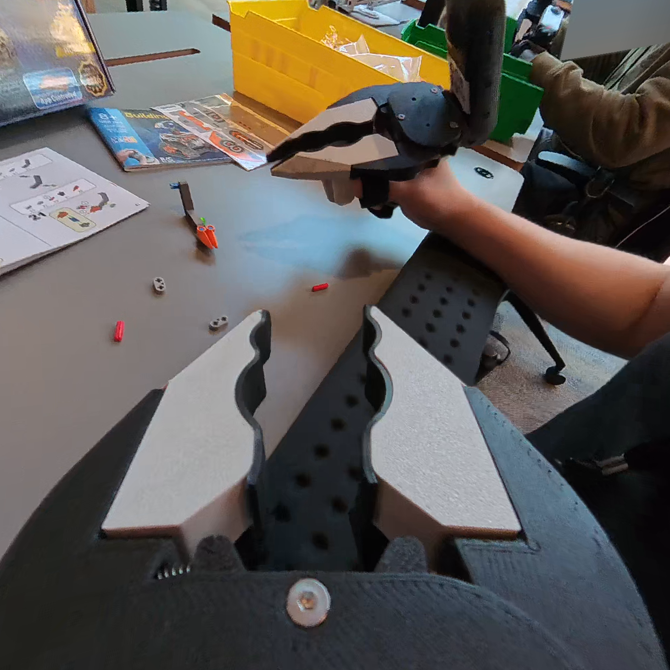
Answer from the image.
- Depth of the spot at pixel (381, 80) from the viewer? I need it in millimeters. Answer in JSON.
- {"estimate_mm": 476}
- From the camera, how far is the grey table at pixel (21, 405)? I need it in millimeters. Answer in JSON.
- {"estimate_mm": 206}
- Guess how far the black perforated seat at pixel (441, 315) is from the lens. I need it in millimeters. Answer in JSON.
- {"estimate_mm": 332}
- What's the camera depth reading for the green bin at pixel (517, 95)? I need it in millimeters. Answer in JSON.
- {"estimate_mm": 716}
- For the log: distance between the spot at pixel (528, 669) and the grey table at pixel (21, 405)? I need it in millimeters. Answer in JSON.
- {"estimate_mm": 264}
